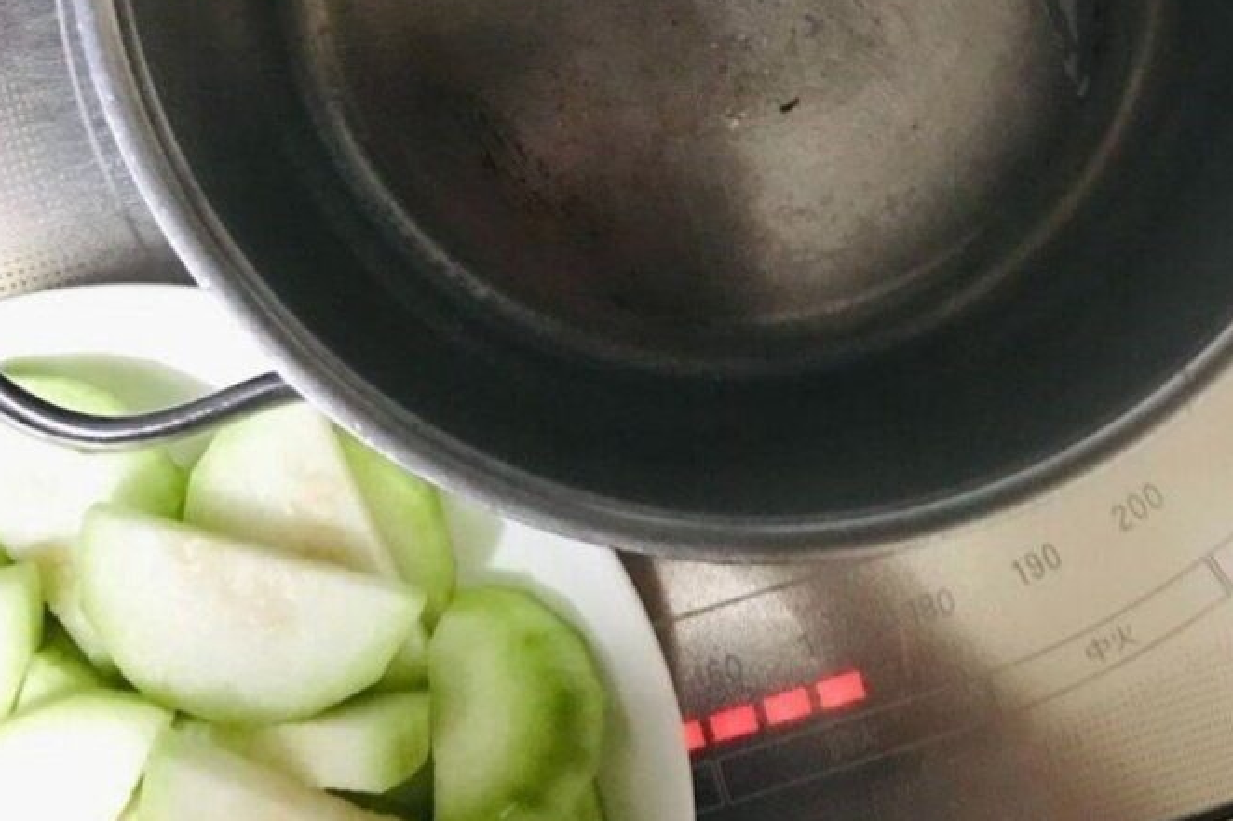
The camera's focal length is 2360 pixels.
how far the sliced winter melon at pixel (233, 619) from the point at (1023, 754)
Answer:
Roughly 167mm.
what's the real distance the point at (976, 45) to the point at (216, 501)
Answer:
Roughly 195mm.
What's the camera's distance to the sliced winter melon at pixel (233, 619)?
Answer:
Roughly 467mm.
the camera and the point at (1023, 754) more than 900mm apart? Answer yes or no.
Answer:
No.
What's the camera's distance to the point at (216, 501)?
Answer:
Roughly 482mm.
